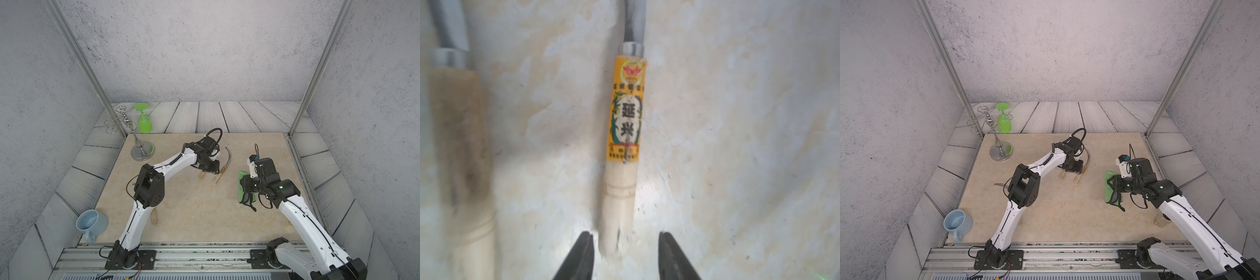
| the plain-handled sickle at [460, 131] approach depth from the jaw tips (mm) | 24 |
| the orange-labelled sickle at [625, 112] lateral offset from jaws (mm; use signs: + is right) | 3 |
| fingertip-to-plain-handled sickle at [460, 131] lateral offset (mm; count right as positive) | -79 |
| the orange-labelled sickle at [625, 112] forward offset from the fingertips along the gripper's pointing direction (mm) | 45 |
